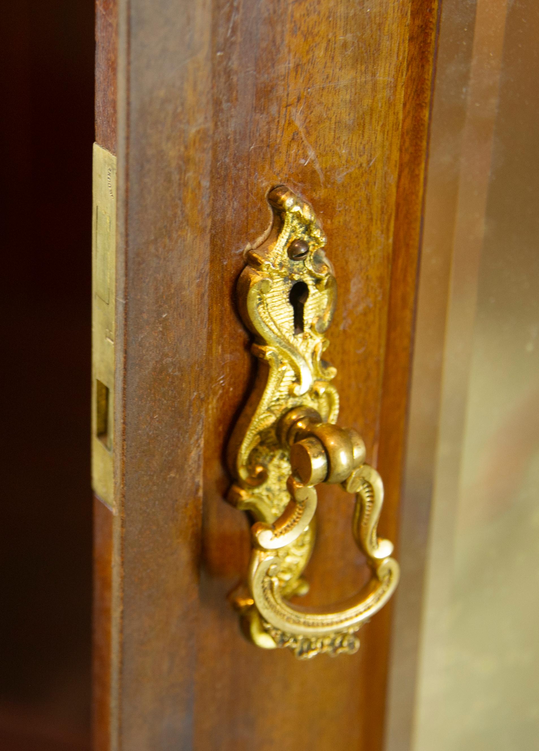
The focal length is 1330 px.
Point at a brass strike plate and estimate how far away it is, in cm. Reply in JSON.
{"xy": [103, 324], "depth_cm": 30.8}
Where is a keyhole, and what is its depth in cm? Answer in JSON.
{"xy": [298, 304], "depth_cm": 31.3}
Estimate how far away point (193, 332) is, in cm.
29.6
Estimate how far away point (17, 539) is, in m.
0.376
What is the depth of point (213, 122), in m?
0.287
